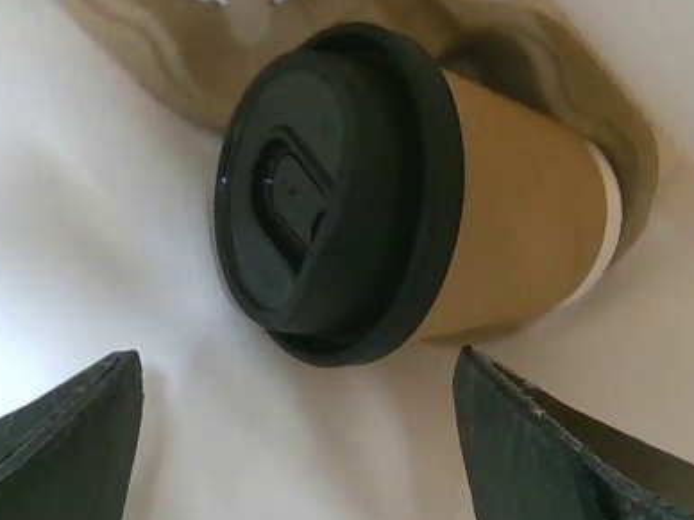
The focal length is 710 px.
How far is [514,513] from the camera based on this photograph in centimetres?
10.8

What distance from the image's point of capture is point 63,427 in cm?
9.9

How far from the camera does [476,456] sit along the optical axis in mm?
130

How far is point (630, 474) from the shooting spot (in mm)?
85

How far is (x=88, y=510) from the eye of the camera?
110mm

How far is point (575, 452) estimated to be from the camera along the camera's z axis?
9.1cm

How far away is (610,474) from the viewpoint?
3.31 inches

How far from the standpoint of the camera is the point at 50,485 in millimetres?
93

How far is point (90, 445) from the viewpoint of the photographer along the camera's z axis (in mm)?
111
